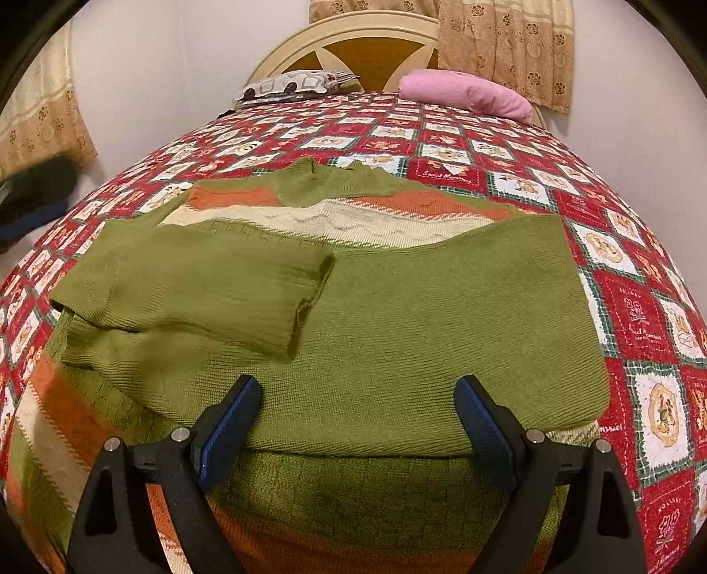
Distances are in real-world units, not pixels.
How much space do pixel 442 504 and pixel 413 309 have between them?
0.090m

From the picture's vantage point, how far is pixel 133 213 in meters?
0.283

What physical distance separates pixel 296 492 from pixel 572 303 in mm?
175

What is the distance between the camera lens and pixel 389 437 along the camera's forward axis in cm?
9.3

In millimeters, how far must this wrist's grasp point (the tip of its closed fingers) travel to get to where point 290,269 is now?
73

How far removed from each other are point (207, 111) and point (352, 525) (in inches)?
92.37

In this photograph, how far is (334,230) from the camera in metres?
0.195

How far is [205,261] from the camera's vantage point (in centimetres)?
16.1

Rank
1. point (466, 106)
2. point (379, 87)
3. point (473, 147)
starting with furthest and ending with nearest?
1. point (379, 87)
2. point (466, 106)
3. point (473, 147)

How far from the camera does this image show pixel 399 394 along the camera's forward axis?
0.105 meters

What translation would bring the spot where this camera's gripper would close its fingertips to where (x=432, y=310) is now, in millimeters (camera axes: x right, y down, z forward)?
(36, -34, 0)

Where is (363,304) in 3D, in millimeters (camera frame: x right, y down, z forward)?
(3, 0, 133)

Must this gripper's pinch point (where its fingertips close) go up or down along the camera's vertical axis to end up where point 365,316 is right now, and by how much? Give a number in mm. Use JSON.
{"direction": "up", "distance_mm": 31}

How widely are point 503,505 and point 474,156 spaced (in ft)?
1.483

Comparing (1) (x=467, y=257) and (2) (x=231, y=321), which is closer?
(2) (x=231, y=321)

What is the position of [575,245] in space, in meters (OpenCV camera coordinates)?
(0.218, -0.058, 0.200)

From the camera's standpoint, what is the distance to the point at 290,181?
0.848ft

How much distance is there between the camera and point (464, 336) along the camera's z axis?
11.8cm

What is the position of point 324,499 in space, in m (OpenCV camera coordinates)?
(-0.012, 0.071, 0.080)

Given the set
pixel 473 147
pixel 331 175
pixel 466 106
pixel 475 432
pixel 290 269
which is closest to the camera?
pixel 475 432

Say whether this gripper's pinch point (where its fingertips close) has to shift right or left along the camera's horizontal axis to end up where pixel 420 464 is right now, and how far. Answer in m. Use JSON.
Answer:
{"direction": "right", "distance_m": 0.023}

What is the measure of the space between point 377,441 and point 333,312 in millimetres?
64

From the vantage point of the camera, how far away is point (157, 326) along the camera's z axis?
0.119m

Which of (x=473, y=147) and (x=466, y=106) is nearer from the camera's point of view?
(x=473, y=147)

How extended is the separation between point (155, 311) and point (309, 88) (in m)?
1.303

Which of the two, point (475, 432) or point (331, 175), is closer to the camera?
point (475, 432)

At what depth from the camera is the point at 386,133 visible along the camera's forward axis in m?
0.425
